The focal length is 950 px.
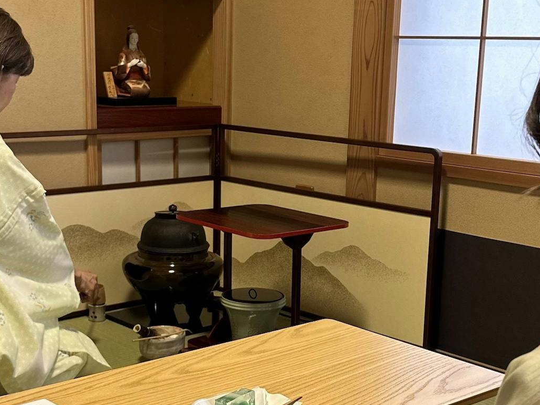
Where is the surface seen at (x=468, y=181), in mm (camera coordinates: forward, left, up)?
(3557, -739, 78)

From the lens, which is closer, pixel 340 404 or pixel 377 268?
pixel 340 404

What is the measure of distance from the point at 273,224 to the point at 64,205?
938 mm

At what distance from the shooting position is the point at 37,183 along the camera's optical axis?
291 centimetres

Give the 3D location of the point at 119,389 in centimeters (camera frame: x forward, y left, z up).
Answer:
(181, 29, -36)

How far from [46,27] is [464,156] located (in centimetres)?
176

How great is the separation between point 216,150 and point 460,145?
1.33 metres

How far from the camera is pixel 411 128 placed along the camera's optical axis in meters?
3.82

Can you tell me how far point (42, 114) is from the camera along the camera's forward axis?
394cm

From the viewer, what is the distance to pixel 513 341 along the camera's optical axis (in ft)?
11.3

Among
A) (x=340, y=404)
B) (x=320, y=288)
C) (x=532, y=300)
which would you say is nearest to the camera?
(x=340, y=404)

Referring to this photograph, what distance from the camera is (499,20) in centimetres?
347

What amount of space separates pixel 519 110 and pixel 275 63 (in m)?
1.31

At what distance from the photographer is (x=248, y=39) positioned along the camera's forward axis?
176 inches

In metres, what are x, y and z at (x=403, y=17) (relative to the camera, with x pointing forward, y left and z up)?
(3.82, -0.53, 0.73)

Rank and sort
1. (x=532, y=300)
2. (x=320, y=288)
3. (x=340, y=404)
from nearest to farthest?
(x=340, y=404), (x=532, y=300), (x=320, y=288)

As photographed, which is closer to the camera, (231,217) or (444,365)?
(444,365)

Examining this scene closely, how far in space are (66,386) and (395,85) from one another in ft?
7.82

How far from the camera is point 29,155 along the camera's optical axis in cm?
390

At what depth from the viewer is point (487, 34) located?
3.51 meters

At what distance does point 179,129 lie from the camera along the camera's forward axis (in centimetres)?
439

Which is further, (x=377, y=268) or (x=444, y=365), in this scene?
(x=377, y=268)

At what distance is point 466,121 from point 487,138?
115 millimetres
